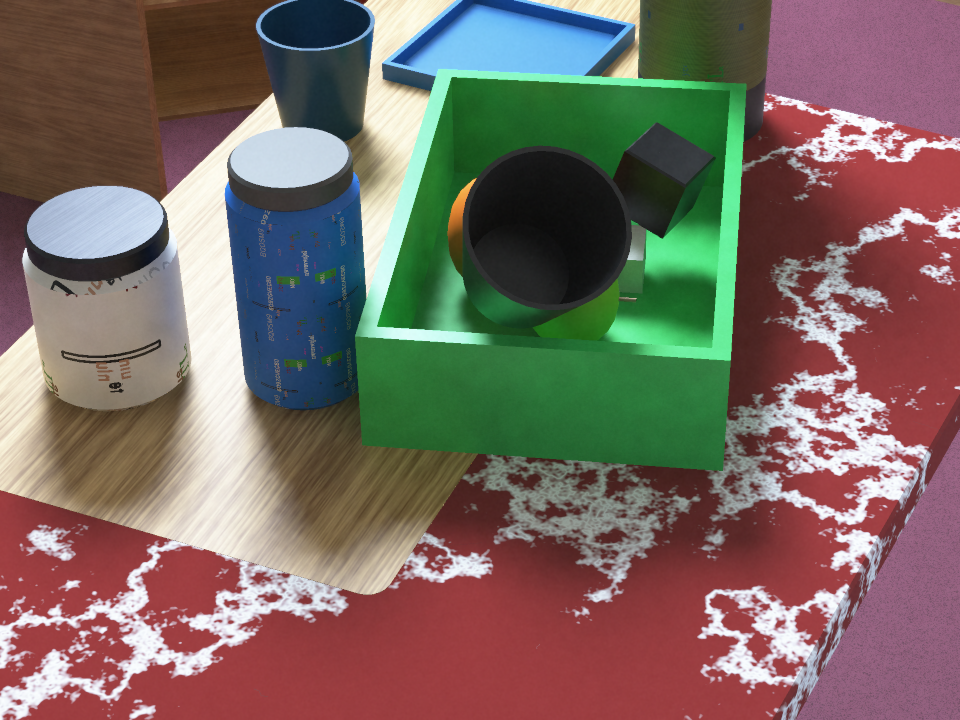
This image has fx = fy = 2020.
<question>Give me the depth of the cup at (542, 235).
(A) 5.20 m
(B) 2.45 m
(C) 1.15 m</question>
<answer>C</answer>
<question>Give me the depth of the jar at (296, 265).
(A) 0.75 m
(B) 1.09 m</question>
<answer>B</answer>
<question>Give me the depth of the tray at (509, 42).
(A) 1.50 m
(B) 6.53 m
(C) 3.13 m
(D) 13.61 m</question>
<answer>A</answer>
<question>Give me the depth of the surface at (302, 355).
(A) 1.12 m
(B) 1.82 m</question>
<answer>A</answer>
